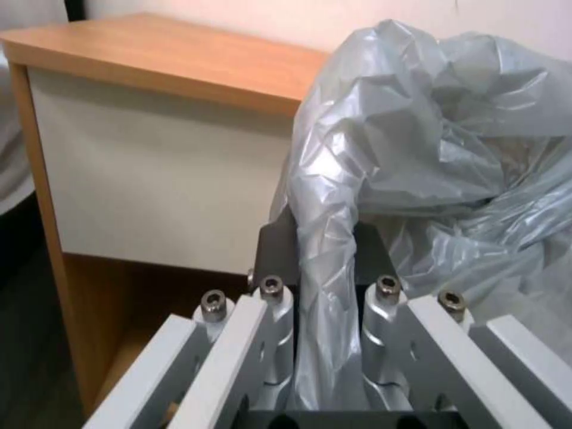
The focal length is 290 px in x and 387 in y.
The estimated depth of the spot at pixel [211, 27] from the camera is 0.508 metres.
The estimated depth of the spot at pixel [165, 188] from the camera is 0.269 metres.
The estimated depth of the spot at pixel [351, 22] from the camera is 0.527 metres.
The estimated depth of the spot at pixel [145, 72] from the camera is 0.217 metres.
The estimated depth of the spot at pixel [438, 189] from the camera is 0.144 metres.
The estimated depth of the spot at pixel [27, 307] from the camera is 0.463 metres.
